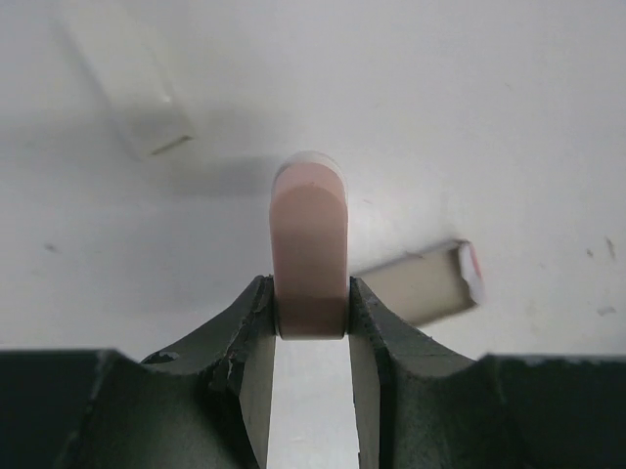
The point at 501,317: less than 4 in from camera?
No
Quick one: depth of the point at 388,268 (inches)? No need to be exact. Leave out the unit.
8
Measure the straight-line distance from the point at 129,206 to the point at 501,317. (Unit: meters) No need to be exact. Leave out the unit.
0.22
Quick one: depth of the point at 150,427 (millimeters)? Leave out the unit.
48
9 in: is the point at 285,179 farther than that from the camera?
No
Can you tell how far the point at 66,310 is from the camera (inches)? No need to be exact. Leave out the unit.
7
